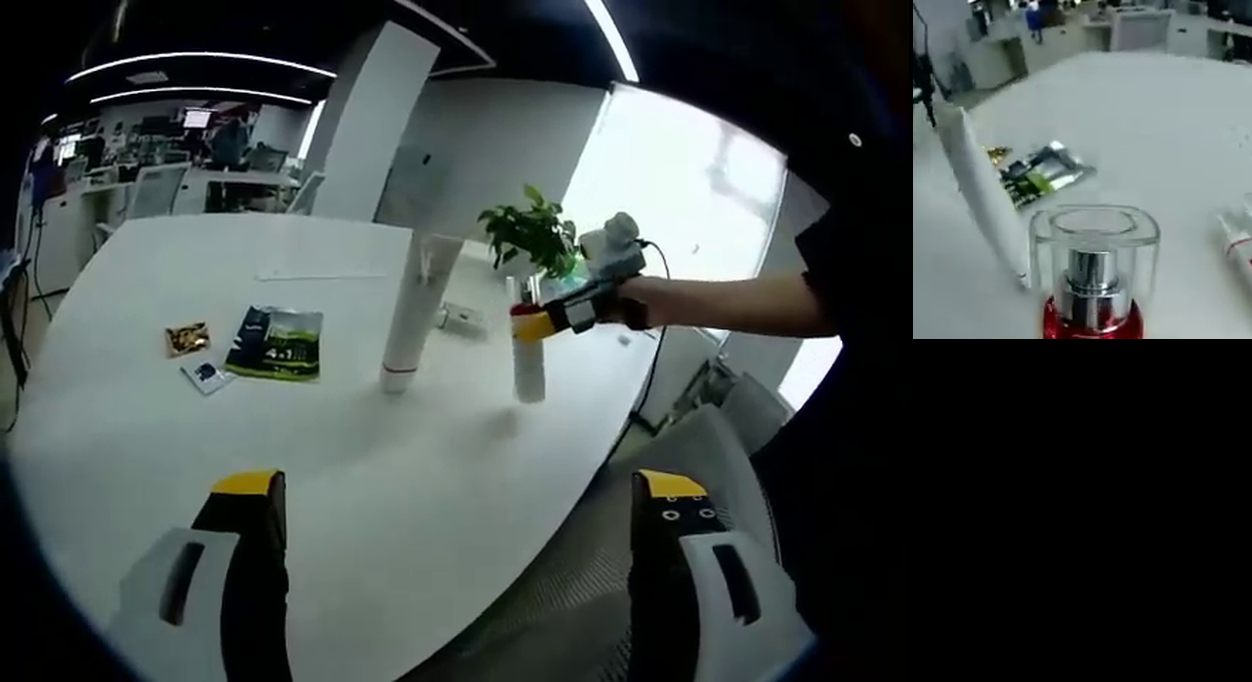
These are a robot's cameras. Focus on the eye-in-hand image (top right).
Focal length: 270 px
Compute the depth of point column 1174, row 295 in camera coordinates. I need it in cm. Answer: I'd say 21.5 centimetres.
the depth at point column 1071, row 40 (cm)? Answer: The camera is 247.5 centimetres from point column 1071, row 40.
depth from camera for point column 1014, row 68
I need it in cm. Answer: Looks like 375.1 centimetres.
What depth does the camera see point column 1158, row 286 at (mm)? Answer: Estimated at 226 millimetres.
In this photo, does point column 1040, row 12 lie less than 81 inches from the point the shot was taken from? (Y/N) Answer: N
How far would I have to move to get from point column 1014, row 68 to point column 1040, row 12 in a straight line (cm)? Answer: The distance is about 120.3 centimetres.
